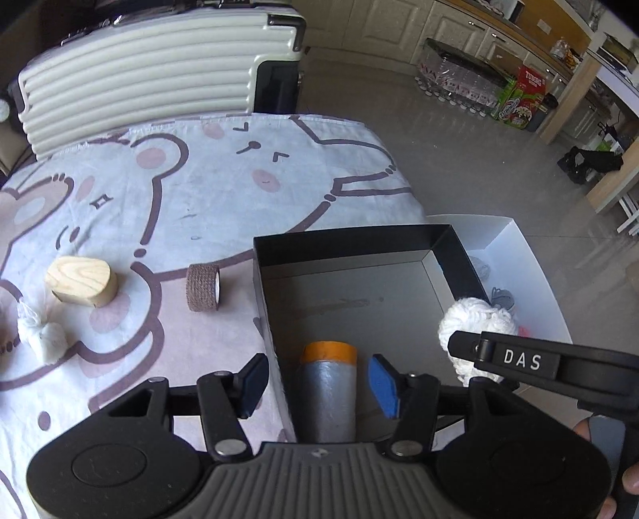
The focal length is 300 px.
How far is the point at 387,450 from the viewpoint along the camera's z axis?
2.32 inches

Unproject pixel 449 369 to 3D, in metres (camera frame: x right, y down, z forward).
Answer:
(0.129, 0.082, 0.264)

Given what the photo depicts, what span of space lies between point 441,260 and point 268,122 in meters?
0.32

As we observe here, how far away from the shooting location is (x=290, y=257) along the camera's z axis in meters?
0.26

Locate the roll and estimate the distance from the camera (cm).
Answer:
(328, 389), 21.3 cm

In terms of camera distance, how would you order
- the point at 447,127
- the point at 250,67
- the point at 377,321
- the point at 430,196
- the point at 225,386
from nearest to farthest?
the point at 225,386
the point at 377,321
the point at 250,67
the point at 430,196
the point at 447,127

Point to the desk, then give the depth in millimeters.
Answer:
(200, 192), 318 millimeters

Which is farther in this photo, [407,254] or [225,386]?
[407,254]

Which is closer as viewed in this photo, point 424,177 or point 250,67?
point 250,67

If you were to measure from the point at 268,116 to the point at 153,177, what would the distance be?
0.645ft

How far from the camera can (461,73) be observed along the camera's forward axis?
90.6cm

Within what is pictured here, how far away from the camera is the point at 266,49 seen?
0.32m

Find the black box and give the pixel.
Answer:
(352, 244)

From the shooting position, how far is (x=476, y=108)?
1058mm

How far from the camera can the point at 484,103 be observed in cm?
102.9

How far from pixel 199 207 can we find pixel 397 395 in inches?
11.56

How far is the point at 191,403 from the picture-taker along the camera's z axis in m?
0.09

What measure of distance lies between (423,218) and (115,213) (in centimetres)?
38.3

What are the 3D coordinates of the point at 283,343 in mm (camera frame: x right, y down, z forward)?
(-29, 49, 250)

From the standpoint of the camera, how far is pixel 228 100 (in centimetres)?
37.8
